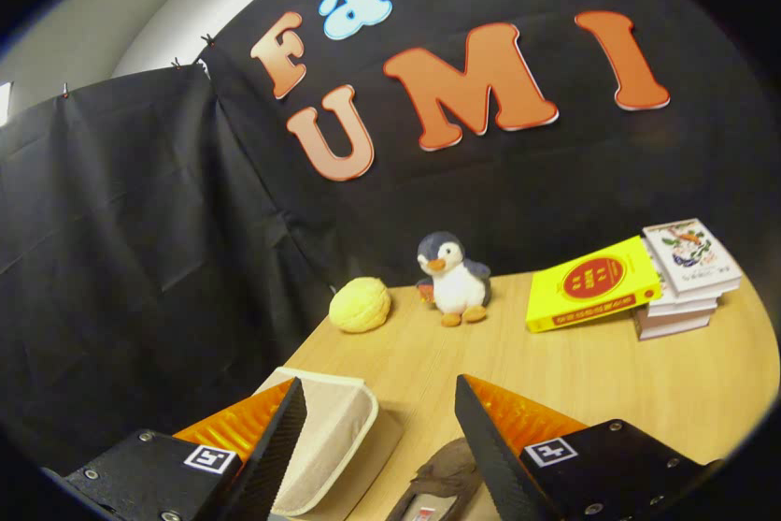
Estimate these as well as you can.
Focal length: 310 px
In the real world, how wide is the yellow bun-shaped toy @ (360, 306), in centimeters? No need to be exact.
16 centimeters
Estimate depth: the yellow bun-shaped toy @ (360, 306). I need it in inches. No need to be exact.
30 inches
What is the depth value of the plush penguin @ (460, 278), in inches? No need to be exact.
27 inches
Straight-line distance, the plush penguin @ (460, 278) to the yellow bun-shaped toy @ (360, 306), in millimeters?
264 millimeters
